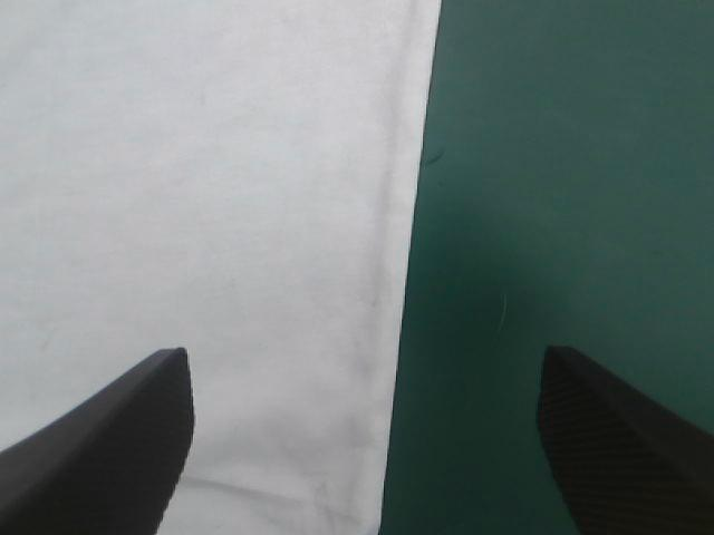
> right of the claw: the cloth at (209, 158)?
nope
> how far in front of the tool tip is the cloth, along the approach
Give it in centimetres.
Something like 12.3 centimetres.
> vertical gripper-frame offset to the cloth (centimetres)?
Offset is 2.4 centimetres up.
